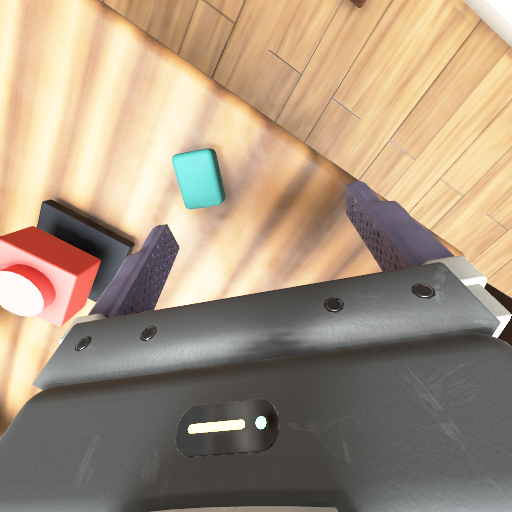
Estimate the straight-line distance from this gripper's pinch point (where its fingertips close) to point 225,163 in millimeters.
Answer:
63

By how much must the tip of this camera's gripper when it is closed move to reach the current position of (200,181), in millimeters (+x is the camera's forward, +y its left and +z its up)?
(20, 40, 30)

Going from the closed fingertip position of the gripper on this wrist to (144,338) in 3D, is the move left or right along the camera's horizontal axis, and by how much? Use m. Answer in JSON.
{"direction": "left", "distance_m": 0.030}

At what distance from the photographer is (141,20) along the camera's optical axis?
770 mm

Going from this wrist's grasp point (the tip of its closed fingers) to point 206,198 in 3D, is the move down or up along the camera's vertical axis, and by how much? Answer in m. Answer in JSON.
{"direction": "up", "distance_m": 0.019}

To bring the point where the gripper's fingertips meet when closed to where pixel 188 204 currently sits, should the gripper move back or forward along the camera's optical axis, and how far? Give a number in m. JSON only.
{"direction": "forward", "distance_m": 0.028}

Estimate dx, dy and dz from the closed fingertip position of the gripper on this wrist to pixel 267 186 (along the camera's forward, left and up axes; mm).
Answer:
(39, -10, 32)

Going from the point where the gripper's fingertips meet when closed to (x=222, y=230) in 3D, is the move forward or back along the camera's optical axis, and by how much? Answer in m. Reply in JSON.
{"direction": "forward", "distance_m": 0.056}

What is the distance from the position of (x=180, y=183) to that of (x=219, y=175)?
0.03m

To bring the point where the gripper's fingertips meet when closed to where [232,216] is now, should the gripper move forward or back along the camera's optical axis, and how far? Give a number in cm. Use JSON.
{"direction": "forward", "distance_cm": 5.1}

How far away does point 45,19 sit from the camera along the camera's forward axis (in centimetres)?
15.4

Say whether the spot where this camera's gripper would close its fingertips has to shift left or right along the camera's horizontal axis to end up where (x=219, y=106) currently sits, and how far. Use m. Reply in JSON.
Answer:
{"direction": "left", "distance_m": 0.025}

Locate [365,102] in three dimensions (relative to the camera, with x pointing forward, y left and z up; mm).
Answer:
(831, -382, 535)

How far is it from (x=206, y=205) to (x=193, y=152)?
37 mm

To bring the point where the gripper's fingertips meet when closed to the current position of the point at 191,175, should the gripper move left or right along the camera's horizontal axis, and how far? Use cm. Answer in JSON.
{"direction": "left", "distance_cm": 4.6}

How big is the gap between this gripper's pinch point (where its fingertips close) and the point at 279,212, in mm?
53

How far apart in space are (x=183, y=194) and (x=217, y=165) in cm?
3.3

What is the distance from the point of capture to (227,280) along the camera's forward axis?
0.23m

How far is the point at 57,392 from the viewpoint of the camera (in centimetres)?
5.8

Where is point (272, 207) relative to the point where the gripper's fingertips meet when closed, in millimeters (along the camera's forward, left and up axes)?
(46, -14, 16)
